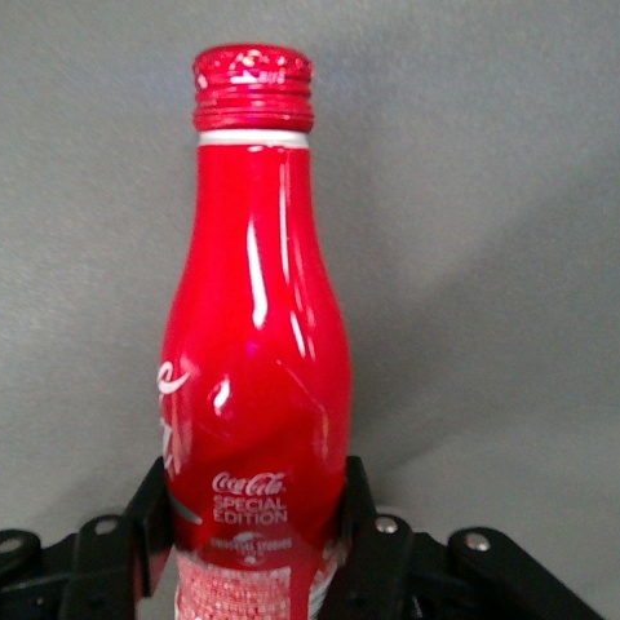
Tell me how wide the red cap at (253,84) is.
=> 0.7 inches
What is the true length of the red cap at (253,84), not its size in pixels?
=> 1.0 inches
